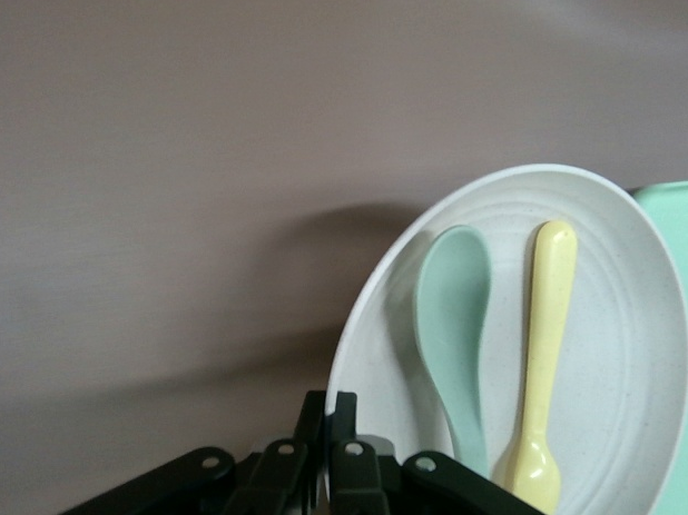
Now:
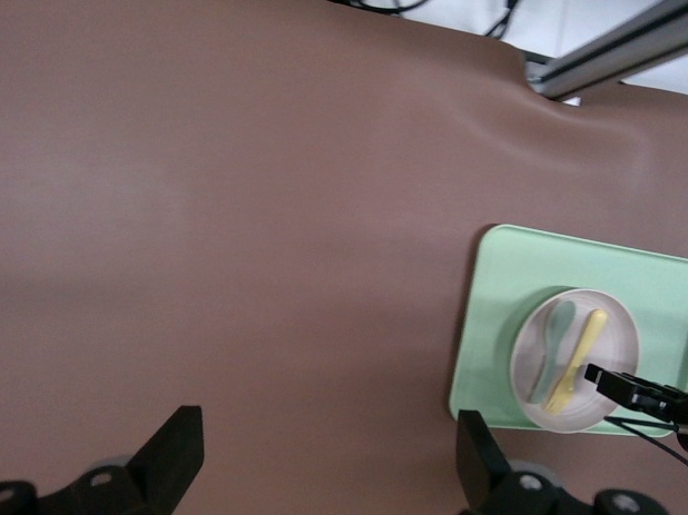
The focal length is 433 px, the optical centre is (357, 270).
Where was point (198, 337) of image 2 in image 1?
out of view
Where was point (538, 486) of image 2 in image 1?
on the gripper
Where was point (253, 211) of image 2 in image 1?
[186, 304]
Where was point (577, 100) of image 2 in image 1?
out of view
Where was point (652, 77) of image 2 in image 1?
out of view
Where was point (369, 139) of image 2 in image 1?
[382, 86]
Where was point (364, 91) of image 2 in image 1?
out of view
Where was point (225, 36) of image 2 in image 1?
out of view
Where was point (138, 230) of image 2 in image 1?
out of view
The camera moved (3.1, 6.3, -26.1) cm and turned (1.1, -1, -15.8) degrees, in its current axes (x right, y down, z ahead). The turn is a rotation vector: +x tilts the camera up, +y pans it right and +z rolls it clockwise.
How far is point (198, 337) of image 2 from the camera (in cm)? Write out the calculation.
In image 1: out of view, so can't triangulate
Depth ~ 47.7 cm
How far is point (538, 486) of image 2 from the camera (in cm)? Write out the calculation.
In image 1: it moves with the camera, so can't triangulate
Depth ~ 10.2 cm
